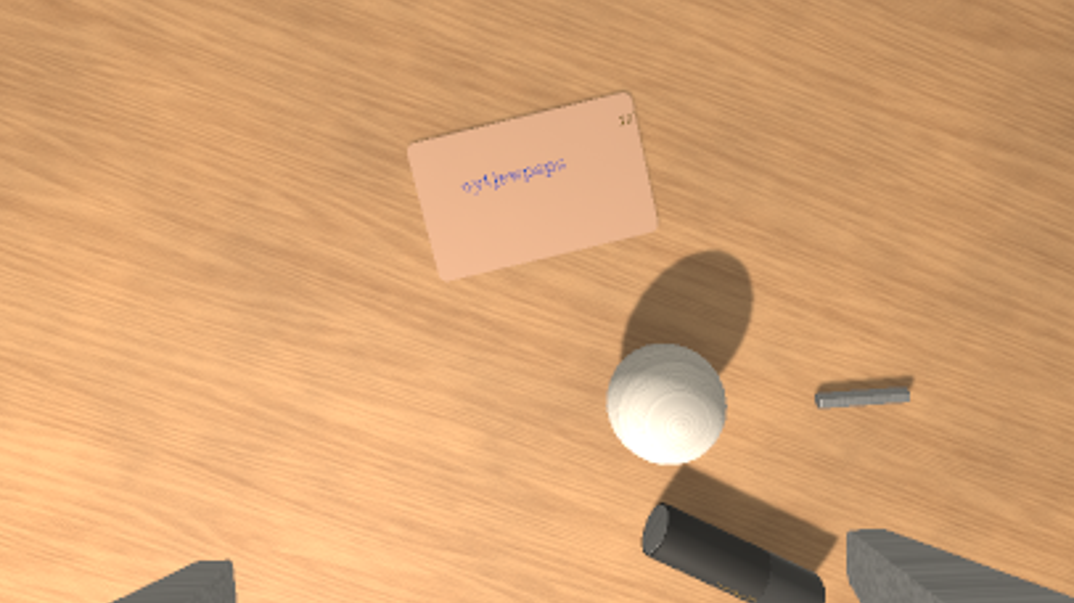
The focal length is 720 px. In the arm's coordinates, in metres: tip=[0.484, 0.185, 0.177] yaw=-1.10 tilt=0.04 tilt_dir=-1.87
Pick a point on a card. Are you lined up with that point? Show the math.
Card: pixel (533, 186)
Spot straight below the gripper: (513, 306)
Error right in the picture ≈ 0.010 m
Error up in the picture ≈ 0.046 m
Picture right, in the arm's axes = (cos(yaw), sin(yaw)) = (cos(-1.10), sin(-1.10)) = (0.454, -0.891)
Picture up, in the arm's axes = (-sin(yaw), cos(yaw)) = (0.891, 0.454)
Move = error right × picture right + error up × picture up = 0.010 × (0.454, -0.891) + 0.046 × (0.891, 0.454) = (0.046, 0.012) m
Target = tip + move = (0.484, 0.185) + (0.046, 0.012) = (0.530, 0.197) m
Distance to move = √(0.046² + 0.012²) = 0.048 m
Lined up (within 0.02 m)? 0.048 ≥ 0.02, so no
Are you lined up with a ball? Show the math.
Ball: pixel (665, 403)
Spot straight below the gripper: (513, 306)
Error right in the picture ≈ 0.049 m
Error up in the picture ≈ -0.026 m
Picture right, in the arm's axes = (cos(yaw), sin(yaw)) = (cos(-1.10), sin(-1.10)) = (0.454, -0.891)
Picture up, in the arm's axes = (-sin(yaw), cos(yaw)) = (0.891, 0.454)
Move = error right × picture right + error up × picture up = 0.049 × (0.454, -0.891) + (-0.026) × (0.891, 0.454) = (-0.001, -0.055) m
Target = tip + move = (0.484, 0.185) + (-0.001, -0.055) = (0.483, 0.130) m
Distance to move = √((-0.001)² + (-0.055)²) = 0.055 m
Lined up (within 0.02 m)? 0.055 ≥ 0.02, so no
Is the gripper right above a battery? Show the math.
Battery: pixel (734, 564)
Spot straight below the gripper: (513, 306)
Error right in the picture ≈ 0.078 m
Error up in the picture ≈ -0.100 m
Picture right, in the arm's axes = (cos(yaw), sin(yaw)) = (cos(-1.10), sin(-1.10)) = (0.454, -0.891)
Picture up, in the arm's axes = (-sin(yaw), cos(yaw)) = (0.891, 0.454)
Move = error right × picture right + error up × picture up = 0.078 × (0.454, -0.891) + (-0.100) × (0.891, 0.454) = (-0.054, -0.115) m
Target = tip + move = (0.484, 0.185) + (-0.054, -0.115) = (0.430, 0.070) m
Distance to move = √((-0.054)² + (-0.115)²) = 0.127 m
Lined up (within 0.02 m)? 0.127 ≥ 0.02, so no
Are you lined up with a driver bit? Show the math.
Driver bit: pixel (863, 398)
Spot straight below the gripper: (513, 306)
Error right in the picture ≈ 0.135 m
Error up in the picture ≈ -0.044 m
Picture right, in the arm's axes = (cos(yaw), sin(yaw)) = (cos(-1.10), sin(-1.10)) = (0.454, -0.891)
Picture up, in the arm's axes = (-sin(yaw), cos(yaw)) = (0.891, 0.454)
Move = error right × picture right + error up × picture up = 0.135 × (0.454, -0.891) + (-0.044) × (0.891, 0.454) = (0.022, -0.140) m
Target = tip + move = (0.484, 0.185) + (0.022, -0.140) = (0.506, 0.045) m
Distance to move = √(0.022² + (-0.140)²) = 0.142 m
Lined up (within 0.02 m)? 0.142 ≥ 0.02, so no
